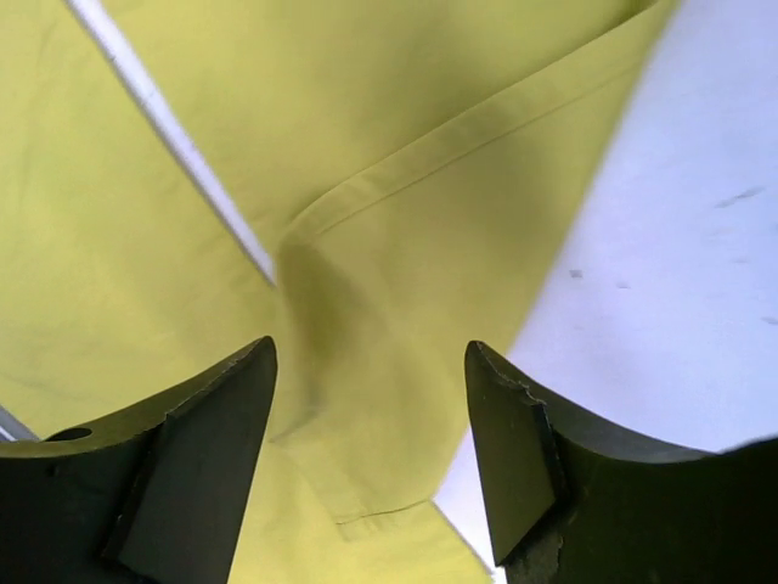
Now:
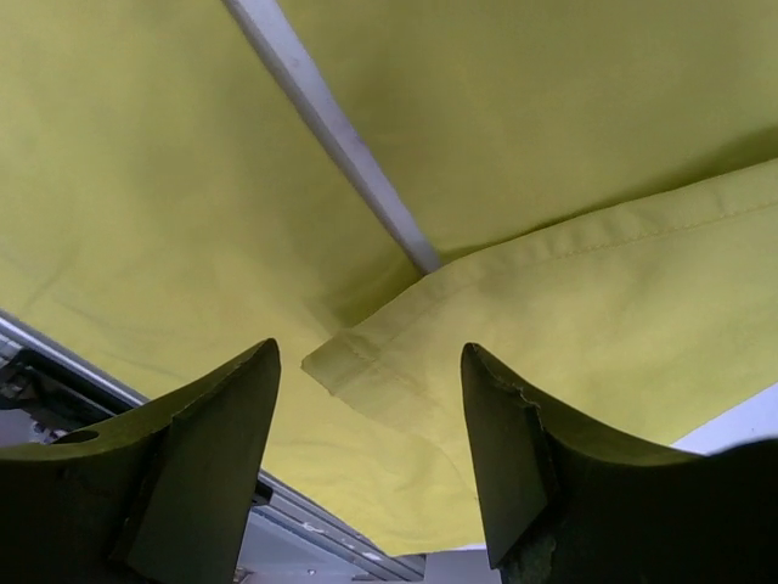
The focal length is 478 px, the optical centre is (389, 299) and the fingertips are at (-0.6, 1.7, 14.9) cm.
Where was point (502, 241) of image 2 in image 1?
[321, 194]
